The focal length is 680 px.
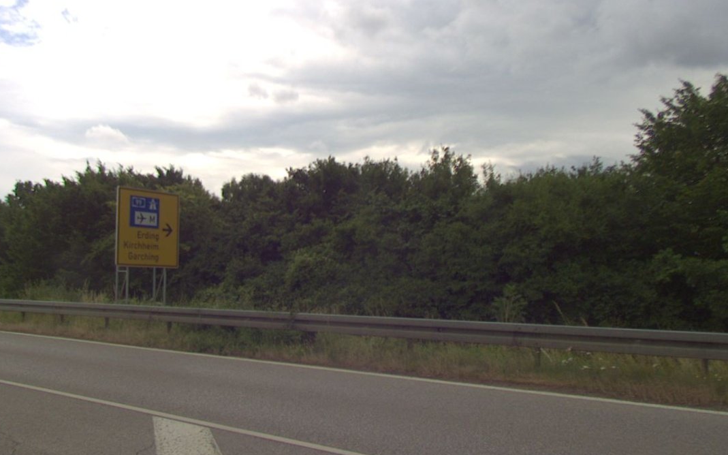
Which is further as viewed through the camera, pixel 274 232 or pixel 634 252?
pixel 274 232

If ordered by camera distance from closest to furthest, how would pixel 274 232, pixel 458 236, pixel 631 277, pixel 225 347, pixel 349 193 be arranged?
pixel 225 347 < pixel 631 277 < pixel 458 236 < pixel 274 232 < pixel 349 193

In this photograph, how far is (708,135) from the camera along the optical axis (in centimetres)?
2221

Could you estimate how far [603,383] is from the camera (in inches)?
334

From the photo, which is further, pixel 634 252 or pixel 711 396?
pixel 634 252

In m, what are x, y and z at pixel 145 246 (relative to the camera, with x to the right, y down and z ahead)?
(-5.76, 0.47, 17.37)

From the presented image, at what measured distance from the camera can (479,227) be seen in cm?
2322

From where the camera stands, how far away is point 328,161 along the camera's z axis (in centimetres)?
2890

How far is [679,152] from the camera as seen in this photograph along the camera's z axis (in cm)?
2144

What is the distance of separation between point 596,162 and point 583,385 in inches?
673

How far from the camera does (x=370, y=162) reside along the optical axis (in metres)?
28.5

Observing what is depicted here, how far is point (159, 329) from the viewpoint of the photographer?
14138 mm

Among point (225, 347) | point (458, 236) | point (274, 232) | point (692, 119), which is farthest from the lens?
point (274, 232)

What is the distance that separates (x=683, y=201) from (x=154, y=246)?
1467cm

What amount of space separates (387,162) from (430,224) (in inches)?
227

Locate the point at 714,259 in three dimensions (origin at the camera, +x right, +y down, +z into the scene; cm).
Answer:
(972, 90, 2058)

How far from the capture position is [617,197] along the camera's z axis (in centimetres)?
2061

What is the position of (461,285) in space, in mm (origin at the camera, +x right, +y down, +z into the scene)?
(2747, 1636, 20068)

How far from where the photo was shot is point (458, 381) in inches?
362

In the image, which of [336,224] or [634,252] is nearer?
[634,252]

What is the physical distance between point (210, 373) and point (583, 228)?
1319 cm

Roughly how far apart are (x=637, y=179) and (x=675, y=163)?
9.07 feet

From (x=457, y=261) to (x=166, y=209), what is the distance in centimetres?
849
